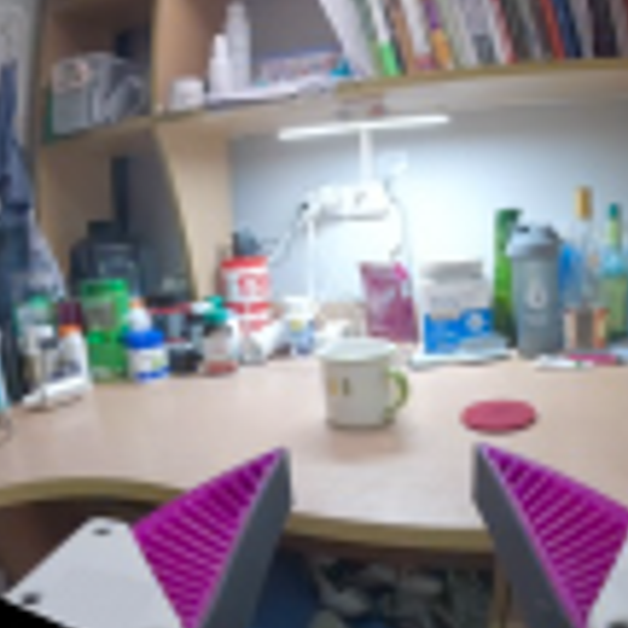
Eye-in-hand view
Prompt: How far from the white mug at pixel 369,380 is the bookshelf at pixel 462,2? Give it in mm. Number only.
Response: 596

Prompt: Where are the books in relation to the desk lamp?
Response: The books are on the shelf above the lamp.

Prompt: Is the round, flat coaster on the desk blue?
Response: No, it's red.

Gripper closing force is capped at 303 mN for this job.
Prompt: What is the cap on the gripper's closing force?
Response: 303 mN

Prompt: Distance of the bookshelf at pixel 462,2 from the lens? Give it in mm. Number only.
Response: 672

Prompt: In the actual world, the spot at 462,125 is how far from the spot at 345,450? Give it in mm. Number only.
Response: 779

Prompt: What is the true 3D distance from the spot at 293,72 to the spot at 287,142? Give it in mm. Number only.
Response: 216

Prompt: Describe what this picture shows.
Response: A two-jawed gripper with purple ribbed pads faces a wooden desk holding a mug and a coaster, with bottles and containers along the back under a lit lamp and a shelf of books.

